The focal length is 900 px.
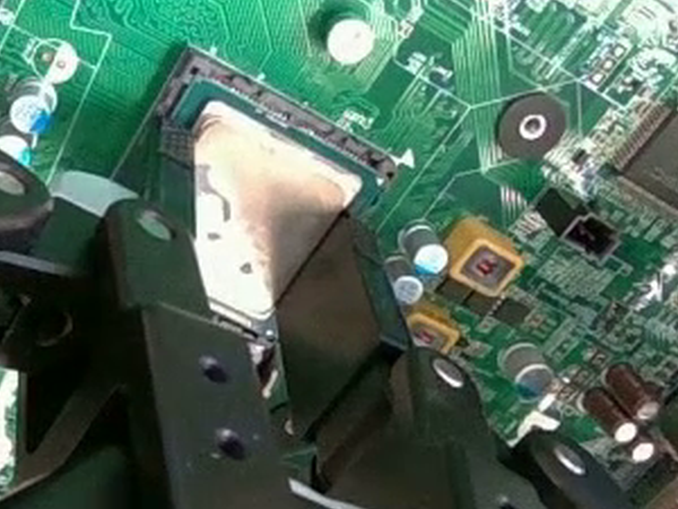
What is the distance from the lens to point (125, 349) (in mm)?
88

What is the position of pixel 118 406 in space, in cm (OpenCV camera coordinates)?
(-2.2, 1.5, 8.6)

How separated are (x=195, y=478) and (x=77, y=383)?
0.120 feet

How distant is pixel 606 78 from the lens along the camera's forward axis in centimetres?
15.9

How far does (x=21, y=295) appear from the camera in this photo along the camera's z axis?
0.101 meters

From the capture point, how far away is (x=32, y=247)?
0.102 meters

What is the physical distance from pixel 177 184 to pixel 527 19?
0.065 metres

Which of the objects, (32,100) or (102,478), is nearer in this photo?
(102,478)

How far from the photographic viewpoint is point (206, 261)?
154 millimetres

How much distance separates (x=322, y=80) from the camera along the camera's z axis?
0.489 ft

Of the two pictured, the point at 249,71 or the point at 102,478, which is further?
the point at 249,71

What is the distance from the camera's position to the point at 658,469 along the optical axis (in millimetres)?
206

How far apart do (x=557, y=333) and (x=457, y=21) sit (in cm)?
6.8

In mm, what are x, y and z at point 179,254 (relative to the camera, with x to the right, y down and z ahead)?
(-19, 0, 107)

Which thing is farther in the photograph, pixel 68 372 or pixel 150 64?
pixel 150 64

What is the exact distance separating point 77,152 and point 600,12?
0.088 meters

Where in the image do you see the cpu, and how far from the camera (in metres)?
[265, 193], 0.150 metres

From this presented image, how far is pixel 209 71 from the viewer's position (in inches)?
5.58

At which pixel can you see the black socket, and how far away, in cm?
(202, 78), 14.1 cm
